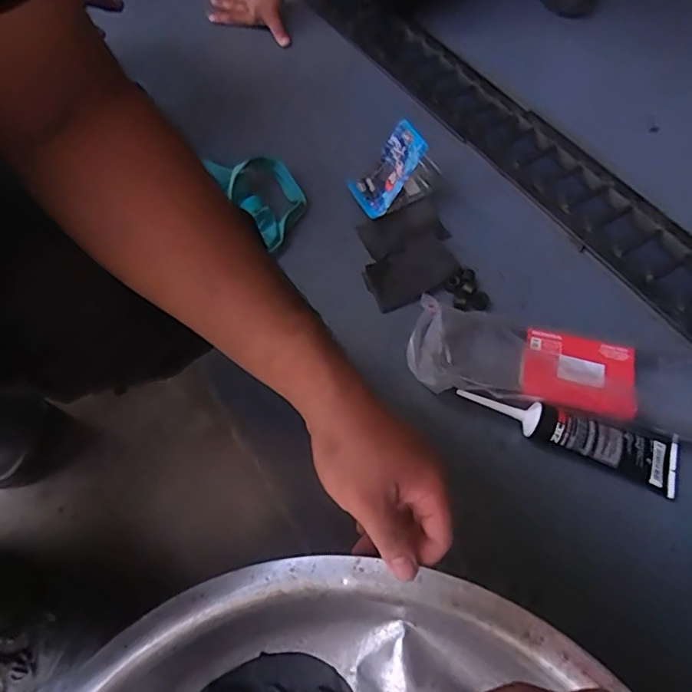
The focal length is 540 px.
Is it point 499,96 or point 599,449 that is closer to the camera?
point 599,449

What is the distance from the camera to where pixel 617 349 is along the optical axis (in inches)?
24.58

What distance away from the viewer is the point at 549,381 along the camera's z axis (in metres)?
0.603

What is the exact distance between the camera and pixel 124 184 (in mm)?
315

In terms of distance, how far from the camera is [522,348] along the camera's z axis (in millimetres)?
615

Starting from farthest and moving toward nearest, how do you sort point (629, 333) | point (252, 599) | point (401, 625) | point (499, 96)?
point (499, 96)
point (629, 333)
point (401, 625)
point (252, 599)

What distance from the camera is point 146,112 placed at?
330 millimetres

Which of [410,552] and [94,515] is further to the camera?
[94,515]

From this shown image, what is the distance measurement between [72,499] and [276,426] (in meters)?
0.226

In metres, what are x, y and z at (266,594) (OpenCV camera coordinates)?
(-0.054, 0.169, 0.365)

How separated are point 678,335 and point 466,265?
26.9 cm

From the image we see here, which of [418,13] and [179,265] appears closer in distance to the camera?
[179,265]

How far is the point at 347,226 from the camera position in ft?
2.467

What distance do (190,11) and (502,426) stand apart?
44.05 inches

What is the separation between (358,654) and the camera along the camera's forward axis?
17.68 inches

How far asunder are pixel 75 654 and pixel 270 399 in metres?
0.292

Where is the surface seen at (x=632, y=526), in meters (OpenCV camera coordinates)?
(0.298, 0.188, 0.559)

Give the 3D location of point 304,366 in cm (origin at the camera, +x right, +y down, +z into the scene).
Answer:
(-2.6, 1.3, 33.6)

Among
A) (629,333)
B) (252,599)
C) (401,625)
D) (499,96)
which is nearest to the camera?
(252,599)

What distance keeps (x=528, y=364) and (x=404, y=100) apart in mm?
498

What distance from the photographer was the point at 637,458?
56.6cm

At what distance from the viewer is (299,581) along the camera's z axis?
0.363 meters

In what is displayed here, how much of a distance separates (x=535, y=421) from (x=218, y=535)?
35.8cm
